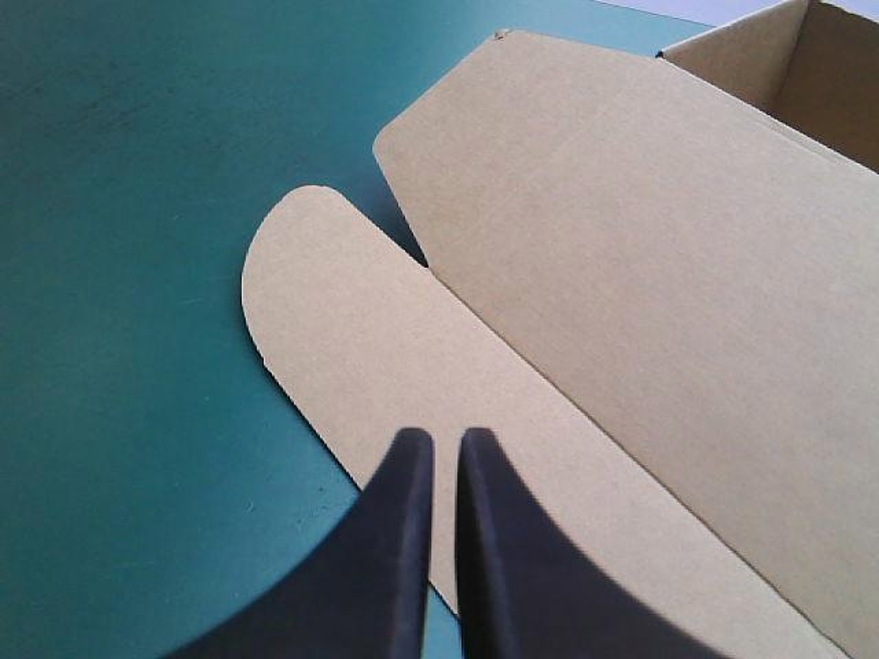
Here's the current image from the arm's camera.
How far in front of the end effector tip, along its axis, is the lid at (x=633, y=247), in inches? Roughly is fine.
Approx. 9 in.
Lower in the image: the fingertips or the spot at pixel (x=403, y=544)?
The spot at pixel (x=403, y=544).
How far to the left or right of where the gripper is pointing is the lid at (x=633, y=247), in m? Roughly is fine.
0.10 m right.
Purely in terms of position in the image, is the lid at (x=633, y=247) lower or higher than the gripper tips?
Higher.
